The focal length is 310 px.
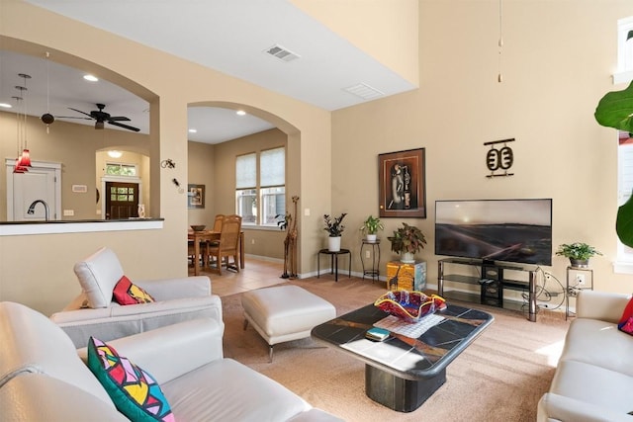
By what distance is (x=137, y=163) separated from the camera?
8.52 m

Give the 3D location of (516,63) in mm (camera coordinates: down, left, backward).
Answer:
(-1807, -2456, -3812)

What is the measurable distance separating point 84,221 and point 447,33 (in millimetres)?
5083

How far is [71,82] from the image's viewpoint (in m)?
4.54

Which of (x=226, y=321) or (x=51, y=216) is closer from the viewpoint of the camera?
(x=226, y=321)

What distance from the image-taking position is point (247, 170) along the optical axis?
313 inches

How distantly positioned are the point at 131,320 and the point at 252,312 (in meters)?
1.09

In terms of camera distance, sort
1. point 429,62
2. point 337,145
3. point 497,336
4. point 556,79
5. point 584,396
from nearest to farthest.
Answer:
1. point 584,396
2. point 497,336
3. point 556,79
4. point 429,62
5. point 337,145

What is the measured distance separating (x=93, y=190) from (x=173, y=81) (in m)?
4.59

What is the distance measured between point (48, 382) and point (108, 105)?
20.6 feet

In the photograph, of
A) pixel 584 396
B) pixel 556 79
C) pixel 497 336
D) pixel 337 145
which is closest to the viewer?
pixel 584 396

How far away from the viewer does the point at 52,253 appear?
2.93 metres

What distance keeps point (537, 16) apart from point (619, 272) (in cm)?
302

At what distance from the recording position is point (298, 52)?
362 cm

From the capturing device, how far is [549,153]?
3602 millimetres

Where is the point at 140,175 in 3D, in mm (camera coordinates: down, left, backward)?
(-980, 4831, -8555)

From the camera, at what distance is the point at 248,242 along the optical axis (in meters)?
7.73

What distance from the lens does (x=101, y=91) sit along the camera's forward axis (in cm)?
492

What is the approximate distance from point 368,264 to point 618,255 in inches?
123

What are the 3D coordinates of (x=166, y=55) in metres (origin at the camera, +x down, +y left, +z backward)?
(-1.82, 1.76, -3.65)

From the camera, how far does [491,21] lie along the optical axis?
13.1ft

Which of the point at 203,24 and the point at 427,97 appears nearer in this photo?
the point at 203,24

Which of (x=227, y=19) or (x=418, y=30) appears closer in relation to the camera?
(x=227, y=19)
